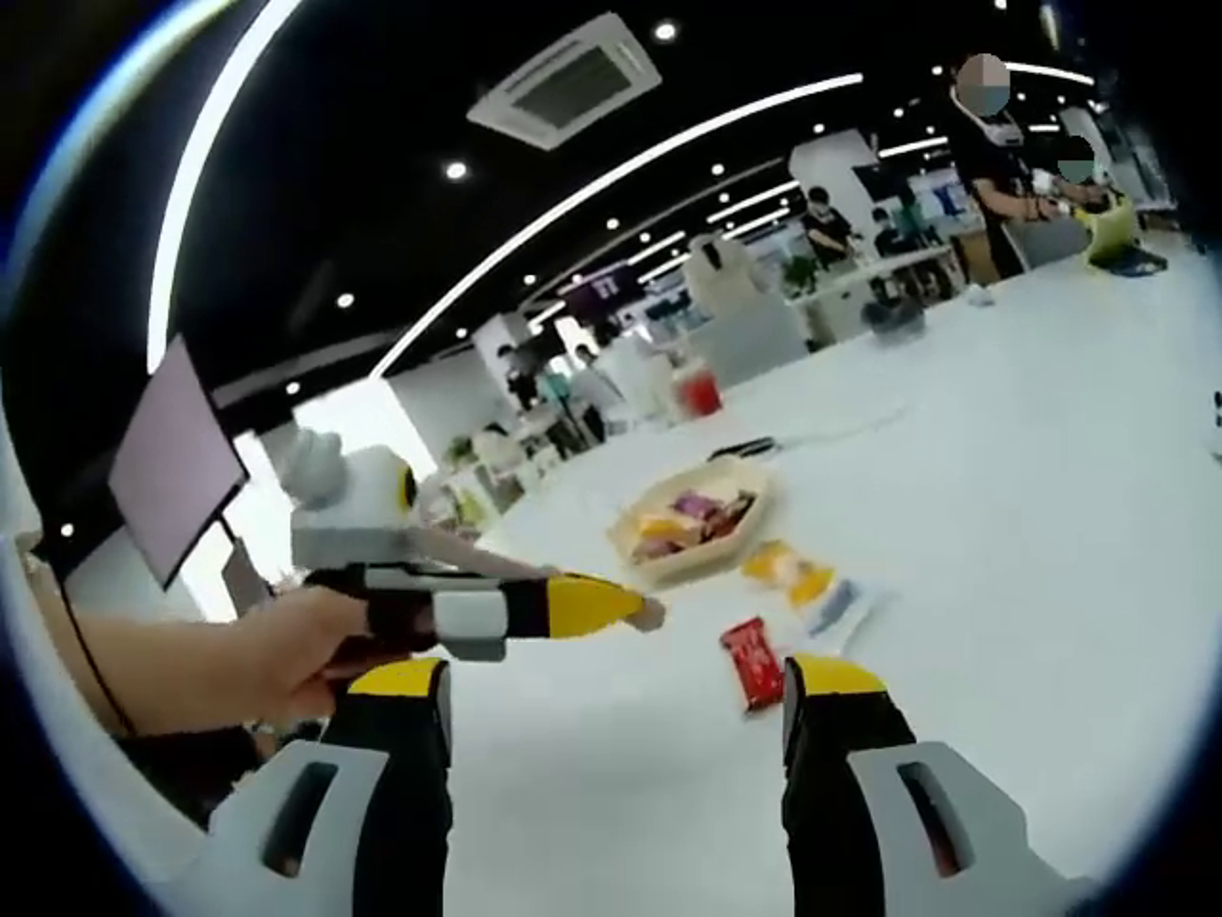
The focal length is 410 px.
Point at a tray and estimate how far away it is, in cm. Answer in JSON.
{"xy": [722, 476], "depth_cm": 52.7}
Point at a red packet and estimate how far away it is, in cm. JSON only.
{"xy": [760, 677], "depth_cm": 22.2}
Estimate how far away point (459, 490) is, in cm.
401.6
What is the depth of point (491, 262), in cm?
377.3
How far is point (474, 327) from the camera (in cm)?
525.6
